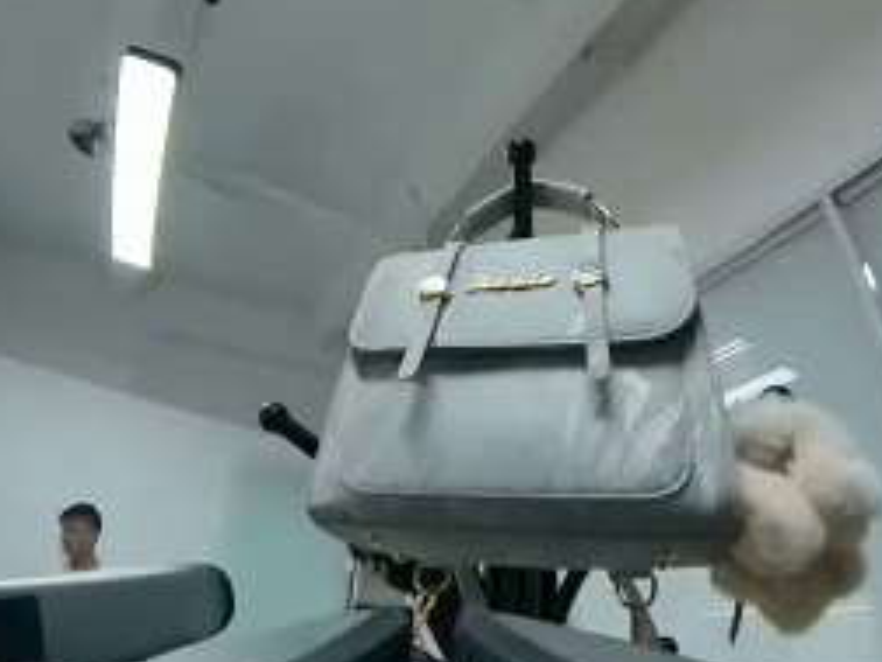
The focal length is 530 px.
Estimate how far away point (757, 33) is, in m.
1.436
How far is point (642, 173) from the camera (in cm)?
185.8
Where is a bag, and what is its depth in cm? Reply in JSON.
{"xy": [523, 422], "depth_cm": 23.3}
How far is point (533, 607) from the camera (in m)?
0.339
